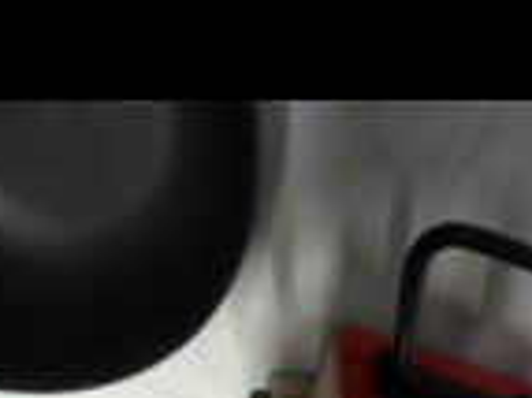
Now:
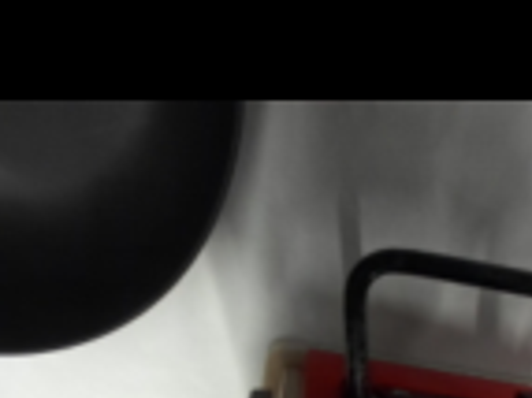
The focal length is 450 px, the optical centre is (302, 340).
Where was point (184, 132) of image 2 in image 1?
[197, 201]
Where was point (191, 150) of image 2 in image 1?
[203, 221]
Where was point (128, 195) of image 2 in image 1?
[141, 247]
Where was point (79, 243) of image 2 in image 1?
[93, 288]
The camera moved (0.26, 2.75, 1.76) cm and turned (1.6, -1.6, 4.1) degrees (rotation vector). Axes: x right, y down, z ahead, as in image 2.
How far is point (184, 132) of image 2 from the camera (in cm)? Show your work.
In image 1: (197, 201)
Lens distortion: small
Without the rotation = (197, 201) rotated by (-1.6, 1.6, -4.1) degrees = (202, 223)
Disparity in y = 223 - 132 = 91 px
Pixels from centre = 223 - 340 = -117 px
Depth = (focal length * move down - pixels from centre * move ahead) / disparity = (450 * 2.75 - (-117) * 1.76) / 91 = (1237.5 - (-205.92)) / 91 = 1443.42 / 91 = 15.9 cm
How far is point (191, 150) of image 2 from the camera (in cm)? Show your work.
In image 1: (203, 221)
Lens distortion: small
Without the rotation = (203, 221) rotated by (-1.6, 1.6, -4.1) degrees = (209, 242)
Disparity in y = 242 - 150 = 92 px
Pixels from centre = 242 - 340 = -98 px
Depth = (focal length * move down - pixels from centre * move ahead) / disparity = (450 * 2.75 - (-98) * 1.76) / 92 = (1237.5 - (-172.48)) / 92 = 1409.98 / 92 = 15.3 cm
